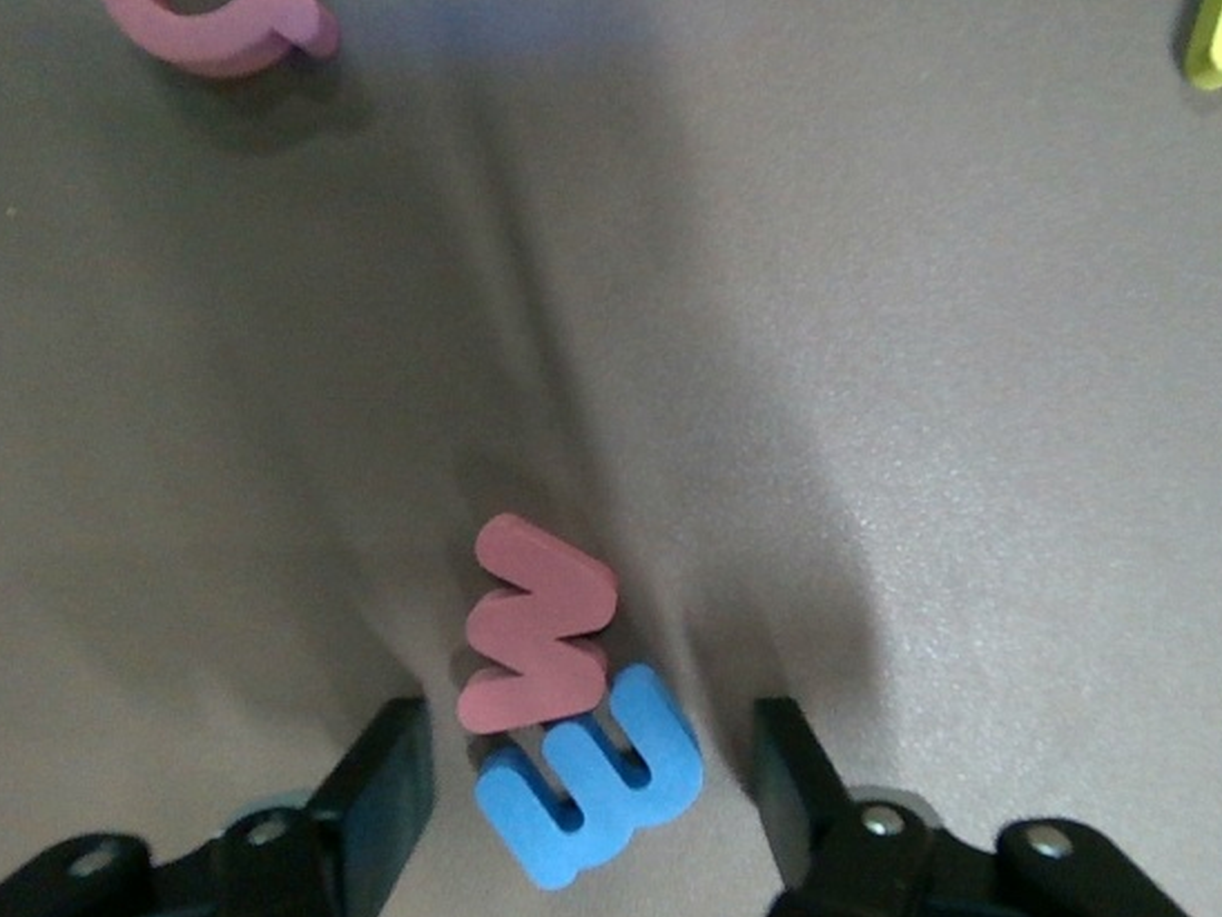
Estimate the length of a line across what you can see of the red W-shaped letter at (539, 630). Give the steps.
Actual span ≈ 3.2 cm
Opposite edges: (529, 723), (550, 534)
Apparent span = √((550 − 529)² + (723 − 534)²) = 190 px
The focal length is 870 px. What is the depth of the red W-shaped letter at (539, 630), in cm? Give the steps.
Distance = focal length × actual span / apparent span = 870 × 3.2 / 190 = 14.7 cm
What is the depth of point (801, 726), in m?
0.138
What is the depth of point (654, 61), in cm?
14.4
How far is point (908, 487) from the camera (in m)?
0.148
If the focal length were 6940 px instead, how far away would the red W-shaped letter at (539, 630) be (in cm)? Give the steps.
Distance = focal length × actual span / apparent span = 6940 × 3.2 / 190 = 116.9 cm
